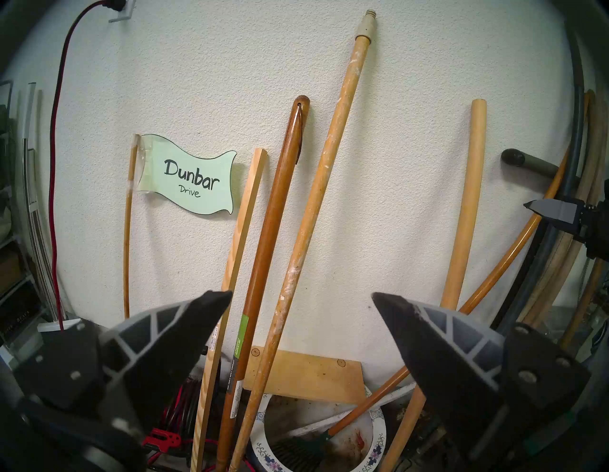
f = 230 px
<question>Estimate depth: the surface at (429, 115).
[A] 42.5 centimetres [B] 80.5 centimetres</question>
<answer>[A] 42.5 centimetres</answer>
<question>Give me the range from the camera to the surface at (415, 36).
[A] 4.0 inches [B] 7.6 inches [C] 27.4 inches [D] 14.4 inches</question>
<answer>[D] 14.4 inches</answer>
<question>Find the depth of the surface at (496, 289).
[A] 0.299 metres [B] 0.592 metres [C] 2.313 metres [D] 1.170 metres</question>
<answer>[B] 0.592 metres</answer>
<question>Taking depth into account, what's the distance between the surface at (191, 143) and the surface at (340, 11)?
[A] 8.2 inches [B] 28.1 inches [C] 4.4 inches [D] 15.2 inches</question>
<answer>[D] 15.2 inches</answer>
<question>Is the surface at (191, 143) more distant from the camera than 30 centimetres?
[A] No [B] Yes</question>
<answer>[B] Yes</answer>
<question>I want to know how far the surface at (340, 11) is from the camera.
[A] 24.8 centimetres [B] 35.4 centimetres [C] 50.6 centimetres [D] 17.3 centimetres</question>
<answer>[B] 35.4 centimetres</answer>
